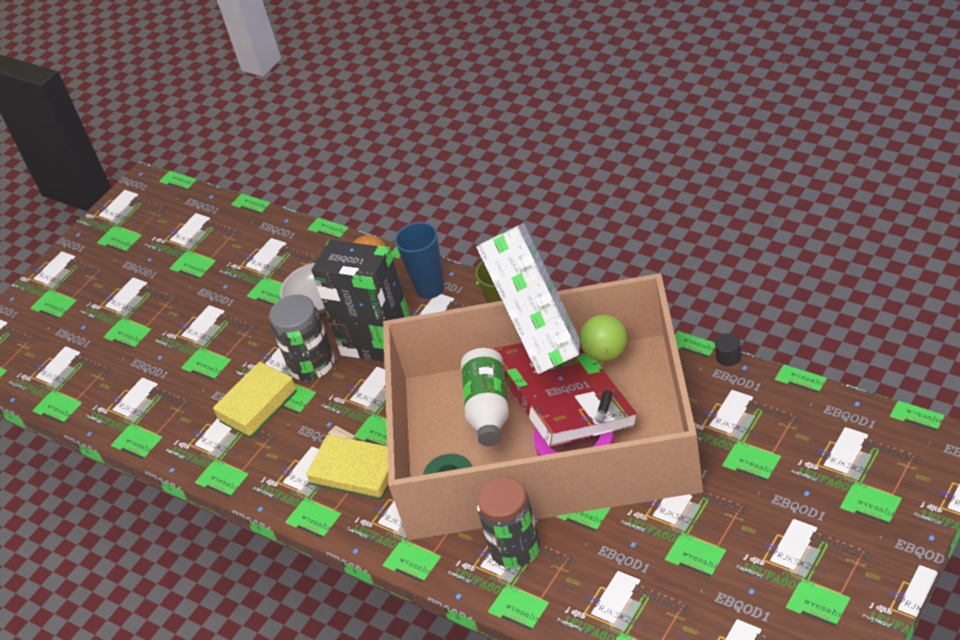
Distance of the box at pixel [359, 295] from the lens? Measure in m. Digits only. 2.20
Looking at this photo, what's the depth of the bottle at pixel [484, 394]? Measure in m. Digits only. 2.04
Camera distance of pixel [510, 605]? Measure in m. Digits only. 1.96
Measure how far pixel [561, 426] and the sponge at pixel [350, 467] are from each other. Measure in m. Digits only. 0.31
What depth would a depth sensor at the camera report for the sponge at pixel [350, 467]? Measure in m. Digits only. 2.14
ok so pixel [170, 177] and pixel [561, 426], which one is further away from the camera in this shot pixel [170, 177]
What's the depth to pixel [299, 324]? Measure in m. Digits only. 2.22
